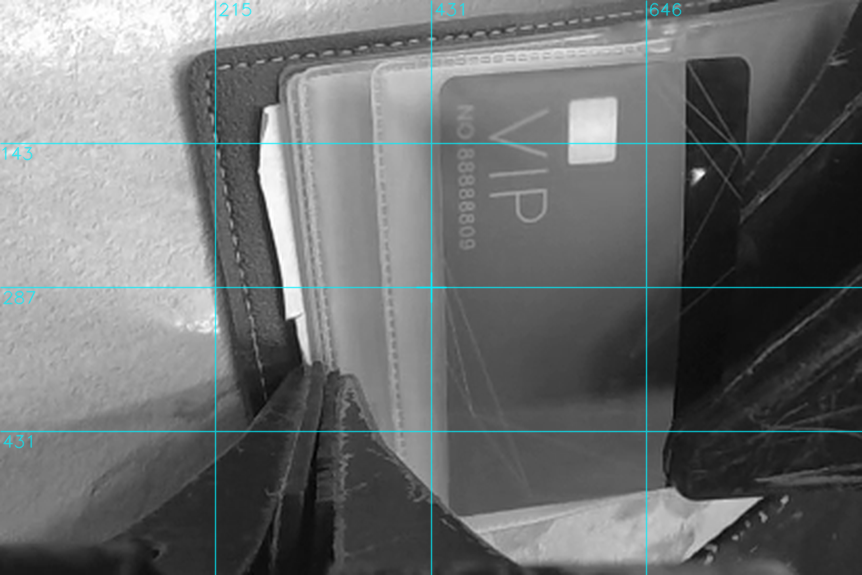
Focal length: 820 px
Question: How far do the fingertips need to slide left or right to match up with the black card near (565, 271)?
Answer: Looks like 4.3 cm to the right.

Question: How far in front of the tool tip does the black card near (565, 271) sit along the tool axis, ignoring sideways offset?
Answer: Looks like 1.4 cm.

